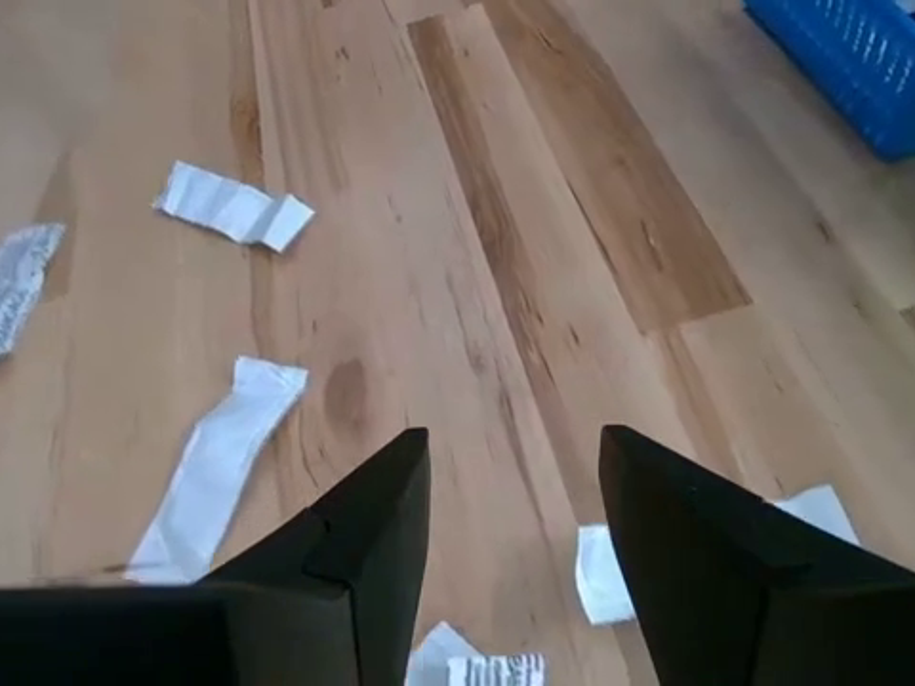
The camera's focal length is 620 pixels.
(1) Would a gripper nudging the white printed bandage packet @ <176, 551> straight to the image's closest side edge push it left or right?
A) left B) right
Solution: A
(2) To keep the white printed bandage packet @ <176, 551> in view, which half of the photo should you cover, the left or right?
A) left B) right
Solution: B
